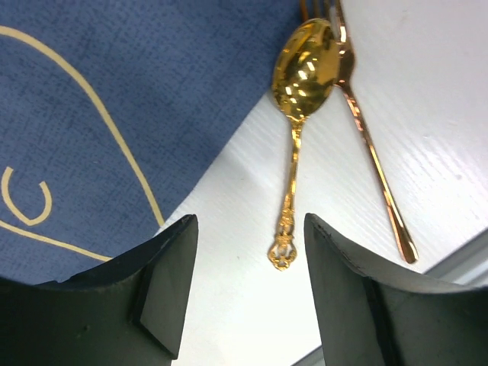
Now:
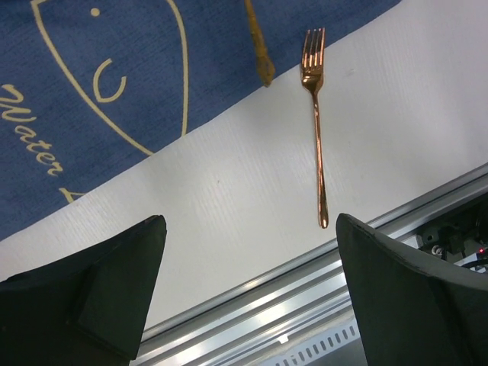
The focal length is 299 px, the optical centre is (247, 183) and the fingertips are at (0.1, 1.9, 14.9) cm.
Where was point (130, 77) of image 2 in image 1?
[50, 179]
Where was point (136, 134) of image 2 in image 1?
[99, 247]
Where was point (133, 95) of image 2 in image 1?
[68, 200]
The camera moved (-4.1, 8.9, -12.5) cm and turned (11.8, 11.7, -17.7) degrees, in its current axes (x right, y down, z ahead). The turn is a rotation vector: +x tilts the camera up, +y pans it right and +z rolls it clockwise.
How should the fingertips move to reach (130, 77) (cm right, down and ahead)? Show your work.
Same point in image 1: (50, 179)
Lens distortion: small
Without the rotation = (50, 179) rotated by (-11.8, -11.7, 17.7) degrees = (-48, 164)
Disparity in x = -48 − 130 = -178 px
Pixels from centre = -48 − 247 = -295 px
Depth = (focal length × move right − pixels from centre × move ahead) ÷ disparity = (299 × (-4.1) − (-295) × (-12.5)) ÷ (-178) = (-1225.9 − 3687.5) ÷ (-178) = -4913.4 ÷ (-178) = 27.6 cm
Right of the camera ≈ -10.9 cm
Down from the camera ≈ -9.9 cm
Offset = (right, down, depth) − fingertips = (-10.9, -9.9, 27.6) − (0.1, 1.9, 14.9) = (-11.0, -11.8, 12.7) cm
Between the fingers? no
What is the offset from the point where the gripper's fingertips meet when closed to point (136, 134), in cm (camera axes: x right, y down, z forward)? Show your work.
Same point in image 1: (99, 247)
Lens distortion: small
Without the rotation = (99, 247) rotated by (-11.8, -11.7, 17.7) degrees = (-25, 259)
Disparity in x = -25 − 136 = -161 px
Pixels from centre = -25 − 247 = -272 px
Depth = (focal length × move right − pixels from centre × move ahead) ÷ disparity = (299 × (-4.1) − (-272) × (-12.5)) ÷ (-161) = (-1225.9 − 3400) ÷ (-161) = -4625.9 ÷ (-161) = 28.7 cm
Right of the camera = (x − centre x) × depth ÷ focal length = (136 − 247) × 28.7 ÷ 299 = -10.7 cm
Down from the camera = (y − centre y) × depth ÷ focal length = (134 − 183) × 28.7 ÷ 299 = -4.7 cm
Offset = (right, down, depth) − fingertips = (-10.7, -4.7, 28.7) − (0.1, 1.9, 14.9) = (-10.8, -6.6, 13.8) cm
Between the fingers? no
